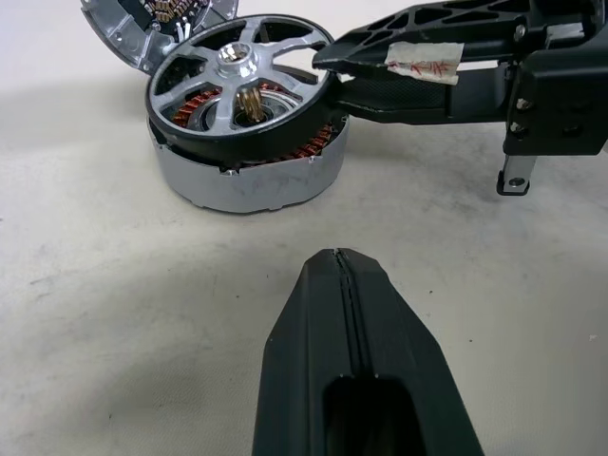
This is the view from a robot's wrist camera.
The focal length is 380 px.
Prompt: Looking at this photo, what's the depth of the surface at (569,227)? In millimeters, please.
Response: 162 millimeters

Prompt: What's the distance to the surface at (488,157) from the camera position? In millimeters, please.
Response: 192 millimeters

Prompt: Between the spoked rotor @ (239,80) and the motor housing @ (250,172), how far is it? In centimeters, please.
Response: 4.2 centimeters

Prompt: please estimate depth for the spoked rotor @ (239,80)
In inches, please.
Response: 6.3 inches

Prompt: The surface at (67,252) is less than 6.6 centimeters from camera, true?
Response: No

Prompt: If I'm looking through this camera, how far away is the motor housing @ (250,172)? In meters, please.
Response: 0.150 meters

